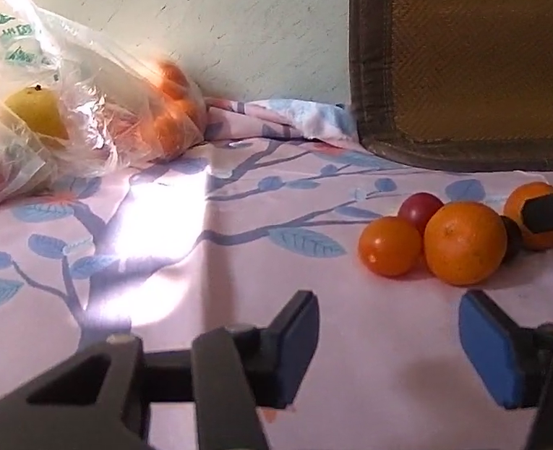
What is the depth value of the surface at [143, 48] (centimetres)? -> 44.3 centimetres.
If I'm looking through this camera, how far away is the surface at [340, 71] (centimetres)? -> 46.2 centimetres.
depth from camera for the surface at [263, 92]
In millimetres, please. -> 470 millimetres.
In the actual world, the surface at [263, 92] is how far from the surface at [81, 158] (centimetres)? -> 19.4 centimetres.
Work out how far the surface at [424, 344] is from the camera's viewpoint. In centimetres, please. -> 21.0 centimetres.
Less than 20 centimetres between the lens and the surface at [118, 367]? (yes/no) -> Yes.
